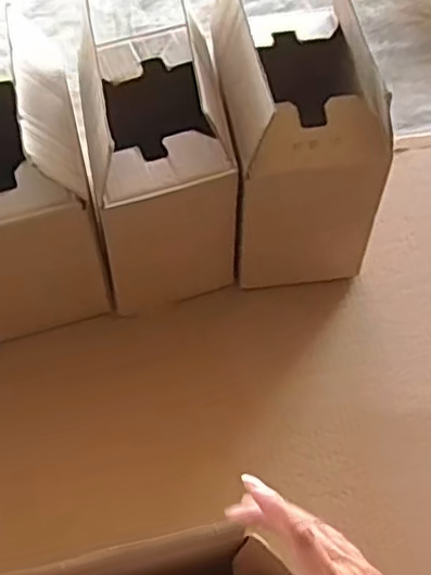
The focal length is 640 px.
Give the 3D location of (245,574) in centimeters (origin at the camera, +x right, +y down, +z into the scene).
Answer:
(2.1, 19.3, 40.9)

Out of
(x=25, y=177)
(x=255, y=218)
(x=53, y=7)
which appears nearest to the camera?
(x=25, y=177)

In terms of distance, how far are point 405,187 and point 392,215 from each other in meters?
0.04

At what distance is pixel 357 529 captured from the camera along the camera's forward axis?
1.788ft

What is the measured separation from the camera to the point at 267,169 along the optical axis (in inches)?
24.30

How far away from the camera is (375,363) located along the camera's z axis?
0.65 metres

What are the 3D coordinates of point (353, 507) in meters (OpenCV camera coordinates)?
(0.123, 0.194, 0.550)

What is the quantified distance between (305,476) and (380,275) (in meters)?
0.25

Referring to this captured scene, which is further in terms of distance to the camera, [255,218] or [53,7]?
[53,7]

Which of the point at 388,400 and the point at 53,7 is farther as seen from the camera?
the point at 53,7

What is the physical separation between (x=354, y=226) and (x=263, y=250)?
0.305ft

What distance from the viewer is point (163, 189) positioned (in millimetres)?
595

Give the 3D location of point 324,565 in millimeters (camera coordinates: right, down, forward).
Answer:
(59, 149, 329)

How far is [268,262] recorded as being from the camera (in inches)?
27.26

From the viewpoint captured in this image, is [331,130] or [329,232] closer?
[331,130]

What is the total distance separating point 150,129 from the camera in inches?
24.68

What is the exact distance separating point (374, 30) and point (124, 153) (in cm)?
205.5

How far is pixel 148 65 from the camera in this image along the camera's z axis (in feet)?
2.27

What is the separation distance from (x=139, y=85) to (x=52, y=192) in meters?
0.16

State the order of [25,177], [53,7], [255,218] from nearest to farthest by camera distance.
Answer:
[25,177], [255,218], [53,7]

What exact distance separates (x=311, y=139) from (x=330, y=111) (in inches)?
1.22

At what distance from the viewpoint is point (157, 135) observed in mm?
624

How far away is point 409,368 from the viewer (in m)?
0.65
